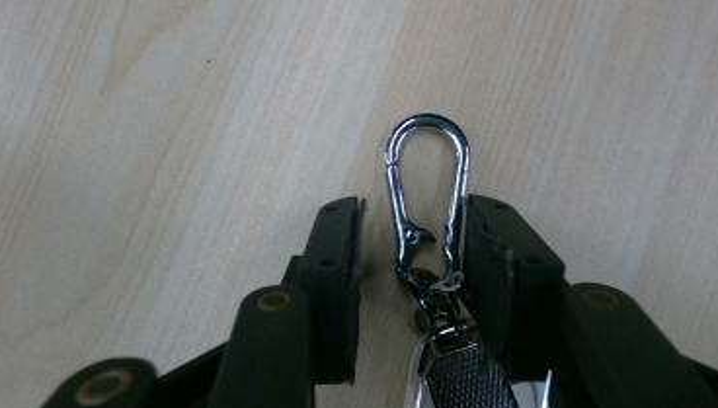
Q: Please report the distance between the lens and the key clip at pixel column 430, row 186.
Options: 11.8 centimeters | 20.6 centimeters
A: 11.8 centimeters
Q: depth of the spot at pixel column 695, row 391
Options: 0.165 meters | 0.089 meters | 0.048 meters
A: 0.048 meters
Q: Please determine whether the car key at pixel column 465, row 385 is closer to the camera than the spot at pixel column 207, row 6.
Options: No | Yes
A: Yes
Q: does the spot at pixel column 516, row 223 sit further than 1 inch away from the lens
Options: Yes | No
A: Yes
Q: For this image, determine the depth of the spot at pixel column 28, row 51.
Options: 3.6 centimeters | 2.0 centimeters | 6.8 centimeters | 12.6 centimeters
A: 12.6 centimeters
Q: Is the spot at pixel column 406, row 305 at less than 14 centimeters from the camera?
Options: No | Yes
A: Yes
